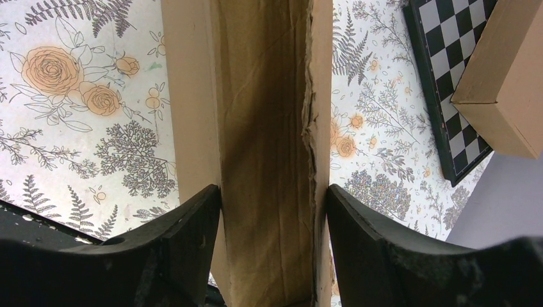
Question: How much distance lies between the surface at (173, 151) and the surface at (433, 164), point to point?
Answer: 16.8 in

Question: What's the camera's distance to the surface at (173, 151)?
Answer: 11.2 in

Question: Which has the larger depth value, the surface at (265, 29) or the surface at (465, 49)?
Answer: the surface at (465, 49)

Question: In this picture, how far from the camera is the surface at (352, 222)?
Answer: 3.8 in

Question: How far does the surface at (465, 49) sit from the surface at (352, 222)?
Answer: 18.6 in

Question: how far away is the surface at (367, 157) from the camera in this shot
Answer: 16.0 in

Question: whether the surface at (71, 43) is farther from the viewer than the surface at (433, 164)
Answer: no

